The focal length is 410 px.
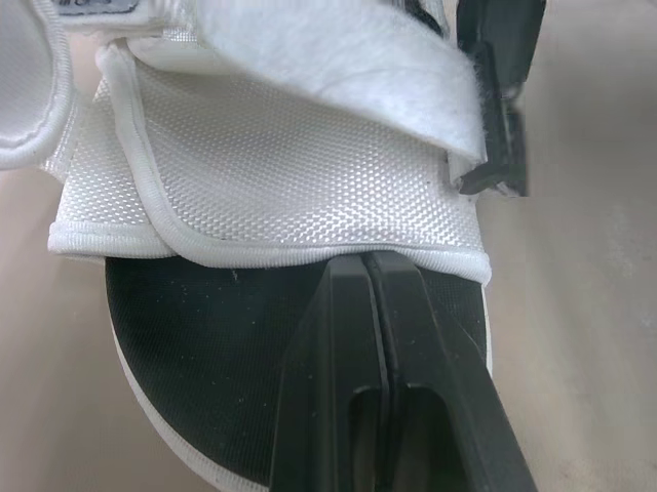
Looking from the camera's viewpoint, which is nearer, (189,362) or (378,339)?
(378,339)

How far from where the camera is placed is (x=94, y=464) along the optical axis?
0.292ft

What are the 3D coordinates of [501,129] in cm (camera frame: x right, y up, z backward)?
(3.5, 2.3, -8.2)

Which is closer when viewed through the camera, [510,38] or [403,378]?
[403,378]

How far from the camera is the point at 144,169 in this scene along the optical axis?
100 millimetres

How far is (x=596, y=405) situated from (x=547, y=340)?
17 mm

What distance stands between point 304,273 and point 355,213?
0.018 meters

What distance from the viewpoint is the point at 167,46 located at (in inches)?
3.98

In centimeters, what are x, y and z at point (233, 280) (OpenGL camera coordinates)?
(-2.3, -0.9, -9.4)

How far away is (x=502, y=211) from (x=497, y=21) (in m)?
0.057

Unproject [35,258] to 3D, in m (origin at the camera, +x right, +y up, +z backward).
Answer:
(-0.092, -0.005, -0.124)

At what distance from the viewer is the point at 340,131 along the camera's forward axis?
0.327ft

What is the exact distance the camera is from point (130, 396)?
0.096 metres

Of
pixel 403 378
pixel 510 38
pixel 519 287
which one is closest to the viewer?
pixel 403 378

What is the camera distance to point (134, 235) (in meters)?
0.098

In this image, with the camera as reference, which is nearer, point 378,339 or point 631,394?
point 378,339

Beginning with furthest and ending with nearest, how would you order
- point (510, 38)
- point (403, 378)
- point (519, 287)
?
point (519, 287), point (510, 38), point (403, 378)

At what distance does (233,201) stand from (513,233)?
0.263 feet

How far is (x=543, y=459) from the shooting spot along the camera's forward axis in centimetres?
8.9

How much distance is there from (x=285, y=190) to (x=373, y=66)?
0.035 meters

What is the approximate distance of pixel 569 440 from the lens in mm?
91

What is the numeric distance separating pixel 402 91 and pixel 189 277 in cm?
6.3

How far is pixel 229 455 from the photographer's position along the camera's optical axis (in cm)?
8.1
